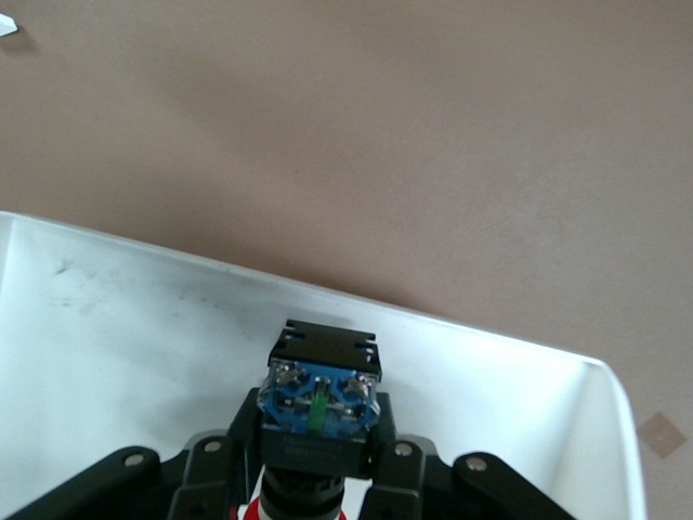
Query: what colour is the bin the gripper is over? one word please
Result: white
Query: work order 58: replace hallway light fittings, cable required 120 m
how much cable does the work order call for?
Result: 120 m
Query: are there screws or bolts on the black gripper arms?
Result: yes, there are
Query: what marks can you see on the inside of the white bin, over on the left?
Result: dark smudges and scuffs
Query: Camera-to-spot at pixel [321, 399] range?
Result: Roughly 0.125 m from the viewpoint.
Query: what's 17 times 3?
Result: it's 51
